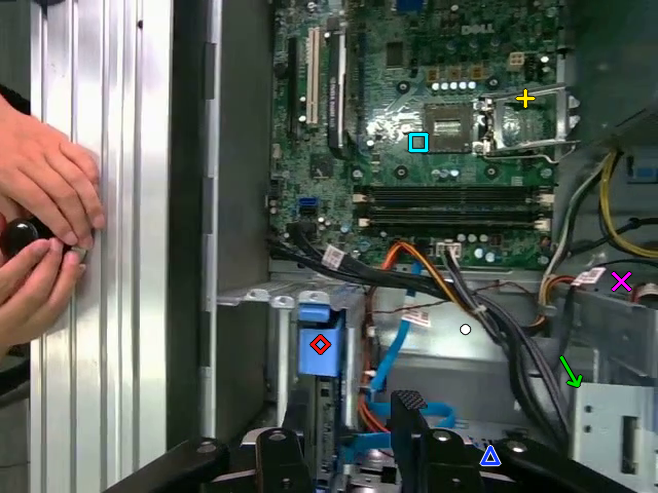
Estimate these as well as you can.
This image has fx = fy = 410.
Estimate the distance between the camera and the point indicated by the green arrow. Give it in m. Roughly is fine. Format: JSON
{"value_m": 0.20}
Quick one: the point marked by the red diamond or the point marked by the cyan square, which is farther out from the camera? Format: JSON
{"value": "point marked by the cyan square"}
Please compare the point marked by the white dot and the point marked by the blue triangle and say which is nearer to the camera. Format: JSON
{"value": "point marked by the blue triangle"}
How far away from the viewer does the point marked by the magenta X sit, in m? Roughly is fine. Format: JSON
{"value_m": 0.31}
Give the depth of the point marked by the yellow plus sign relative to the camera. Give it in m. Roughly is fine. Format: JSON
{"value_m": 0.34}
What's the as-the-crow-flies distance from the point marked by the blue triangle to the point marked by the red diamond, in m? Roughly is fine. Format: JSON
{"value_m": 0.13}
